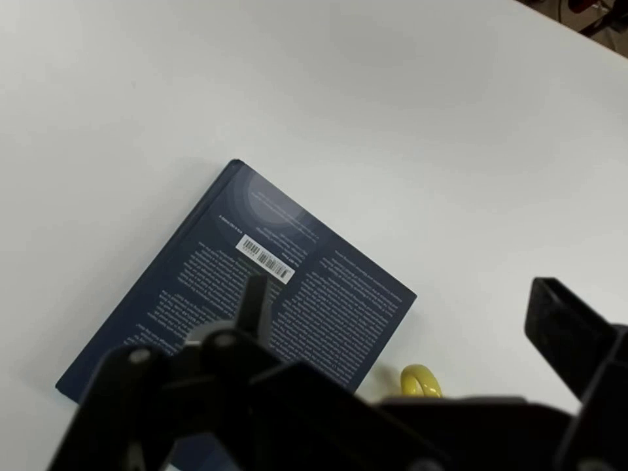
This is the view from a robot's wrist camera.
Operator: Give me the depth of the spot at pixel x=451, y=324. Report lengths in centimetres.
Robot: 49.5 centimetres.
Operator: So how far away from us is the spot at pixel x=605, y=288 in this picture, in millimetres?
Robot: 539 millimetres.
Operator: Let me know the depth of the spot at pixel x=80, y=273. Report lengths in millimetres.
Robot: 419 millimetres.
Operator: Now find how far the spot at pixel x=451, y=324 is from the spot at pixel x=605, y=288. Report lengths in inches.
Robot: 7.5 inches.
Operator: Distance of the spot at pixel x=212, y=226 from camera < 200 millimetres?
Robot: No.
